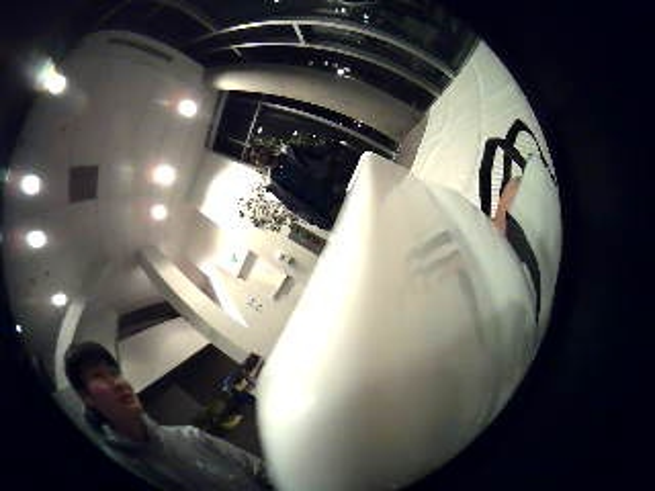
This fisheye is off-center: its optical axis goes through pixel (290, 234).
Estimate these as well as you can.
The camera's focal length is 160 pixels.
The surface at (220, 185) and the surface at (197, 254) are 2.2 m apart.
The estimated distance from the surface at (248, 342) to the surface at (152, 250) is 3.2 m.
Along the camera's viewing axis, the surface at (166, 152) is 2.6 m out.
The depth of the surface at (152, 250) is 3.1 m.
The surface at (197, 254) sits 4.2 m from the camera.
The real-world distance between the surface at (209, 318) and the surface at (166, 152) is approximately 3.6 m.
